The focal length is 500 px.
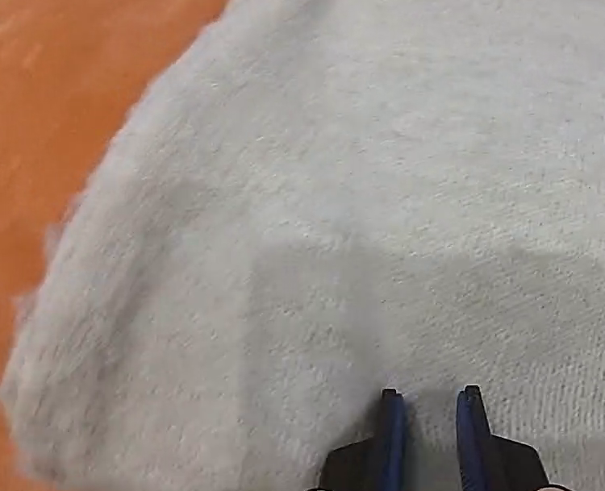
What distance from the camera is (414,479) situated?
0.113 metres

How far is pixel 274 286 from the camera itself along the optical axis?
0.133 meters

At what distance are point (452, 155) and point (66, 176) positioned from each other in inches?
5.52

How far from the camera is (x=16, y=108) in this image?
19.7 centimetres

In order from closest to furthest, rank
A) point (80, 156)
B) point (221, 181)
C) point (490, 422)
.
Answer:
1. point (490, 422)
2. point (221, 181)
3. point (80, 156)

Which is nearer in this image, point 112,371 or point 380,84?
point 112,371

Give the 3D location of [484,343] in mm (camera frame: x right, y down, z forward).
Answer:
(48, 26, 124)

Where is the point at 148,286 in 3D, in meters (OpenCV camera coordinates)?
(-0.042, 0.010, 0.131)

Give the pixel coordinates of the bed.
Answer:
(14, 81)

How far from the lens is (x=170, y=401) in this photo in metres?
0.123

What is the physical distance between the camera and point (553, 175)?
0.472ft

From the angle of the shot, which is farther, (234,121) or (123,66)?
(123,66)

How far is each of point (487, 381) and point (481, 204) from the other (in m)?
0.052

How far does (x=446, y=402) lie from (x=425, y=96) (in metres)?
0.096

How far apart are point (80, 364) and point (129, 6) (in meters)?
0.186

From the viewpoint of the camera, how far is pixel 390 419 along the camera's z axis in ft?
0.339

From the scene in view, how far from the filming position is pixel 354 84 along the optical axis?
15.5 centimetres

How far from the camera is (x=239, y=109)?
0.488ft
